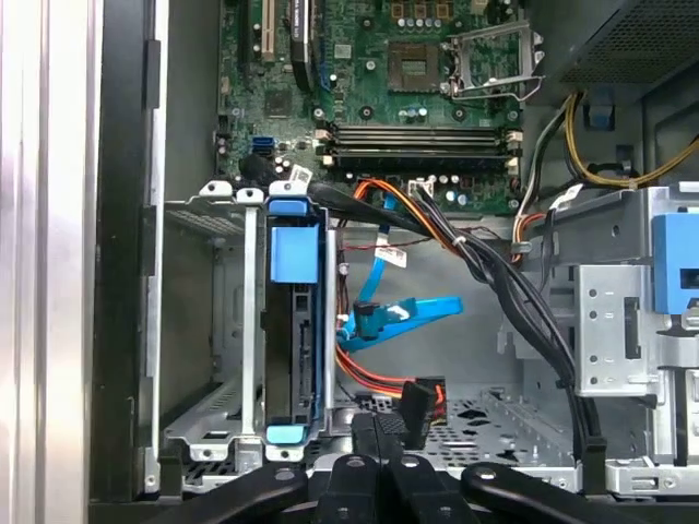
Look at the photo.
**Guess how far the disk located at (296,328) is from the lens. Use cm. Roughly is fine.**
I'd estimate 21 centimetres.

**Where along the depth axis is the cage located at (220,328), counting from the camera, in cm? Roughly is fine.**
That's 36 centimetres.

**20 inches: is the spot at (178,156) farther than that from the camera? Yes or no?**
no

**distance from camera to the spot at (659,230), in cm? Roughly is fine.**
About 20 centimetres.

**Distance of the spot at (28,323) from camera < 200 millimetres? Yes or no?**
no

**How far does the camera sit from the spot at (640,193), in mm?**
Roughly 207 millimetres from the viewpoint.

